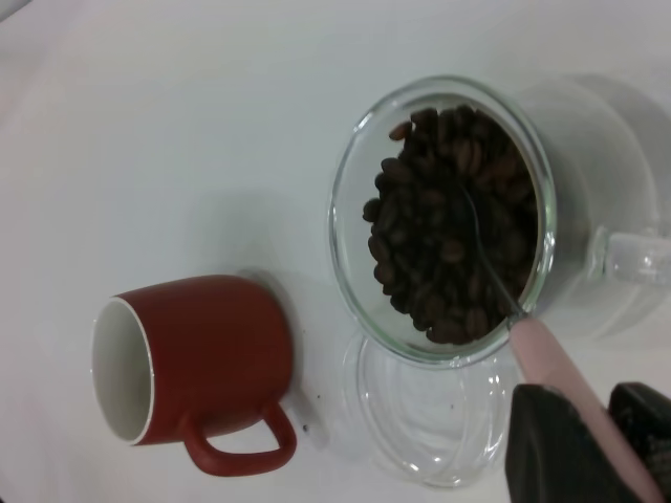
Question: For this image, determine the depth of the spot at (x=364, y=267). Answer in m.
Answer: 0.227 metres, roughly.

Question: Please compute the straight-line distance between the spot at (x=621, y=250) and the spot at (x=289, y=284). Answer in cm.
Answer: Close to 19.1 centimetres.

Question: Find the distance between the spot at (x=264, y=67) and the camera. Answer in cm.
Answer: The depth is 37.6 centimetres.

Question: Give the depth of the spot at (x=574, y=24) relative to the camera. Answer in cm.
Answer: 23.8 centimetres or so.

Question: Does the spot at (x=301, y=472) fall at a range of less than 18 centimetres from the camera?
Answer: no

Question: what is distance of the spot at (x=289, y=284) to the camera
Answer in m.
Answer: The depth is 0.370 metres.

